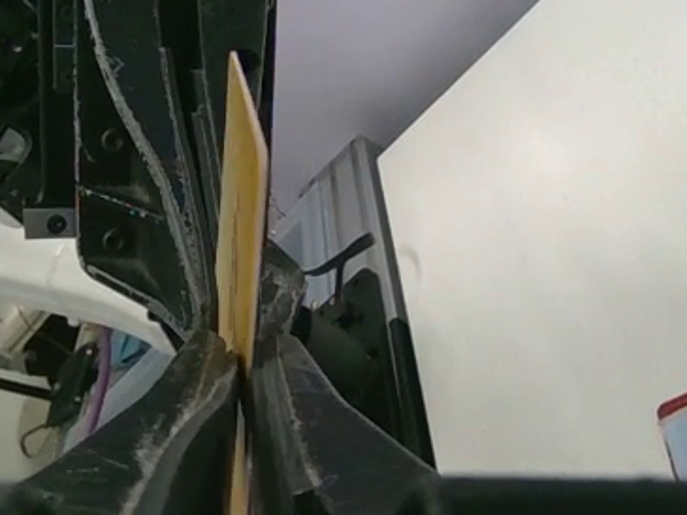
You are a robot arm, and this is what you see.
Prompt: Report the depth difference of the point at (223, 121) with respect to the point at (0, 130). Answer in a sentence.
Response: Depth difference is -142mm.

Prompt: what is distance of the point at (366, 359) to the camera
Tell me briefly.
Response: Around 541mm.

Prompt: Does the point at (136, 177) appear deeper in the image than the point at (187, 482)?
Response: Yep.

